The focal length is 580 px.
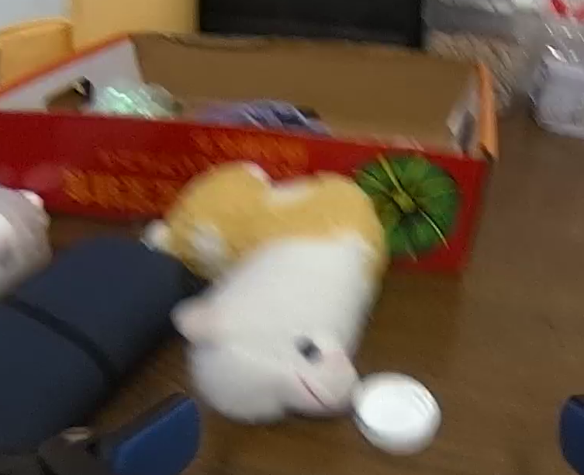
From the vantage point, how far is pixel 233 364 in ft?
0.620

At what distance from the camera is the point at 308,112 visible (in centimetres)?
51.3

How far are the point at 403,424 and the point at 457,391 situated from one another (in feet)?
0.132

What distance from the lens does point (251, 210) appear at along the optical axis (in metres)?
0.252

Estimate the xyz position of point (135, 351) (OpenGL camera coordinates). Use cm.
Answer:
(-6.5, -4.5, -22.6)

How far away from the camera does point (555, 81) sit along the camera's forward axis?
51.1cm

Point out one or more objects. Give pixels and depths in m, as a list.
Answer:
- dark blue pouch [48,341]: 0.207 m
- box [200,143]: 0.296 m
- plush toy [288,294]: 0.208 m

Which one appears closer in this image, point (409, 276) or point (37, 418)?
point (37, 418)

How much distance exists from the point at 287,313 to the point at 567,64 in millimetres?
482

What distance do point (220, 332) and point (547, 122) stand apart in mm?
460

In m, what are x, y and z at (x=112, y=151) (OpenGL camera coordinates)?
(-0.103, 0.048, -0.314)

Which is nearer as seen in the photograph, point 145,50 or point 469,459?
point 469,459

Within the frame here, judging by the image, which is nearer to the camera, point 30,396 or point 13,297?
point 30,396

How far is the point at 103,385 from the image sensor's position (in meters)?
0.209

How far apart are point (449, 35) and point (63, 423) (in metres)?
0.508

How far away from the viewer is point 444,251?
0.952 ft

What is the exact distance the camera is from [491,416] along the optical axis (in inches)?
8.35

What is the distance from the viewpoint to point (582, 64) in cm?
54.2
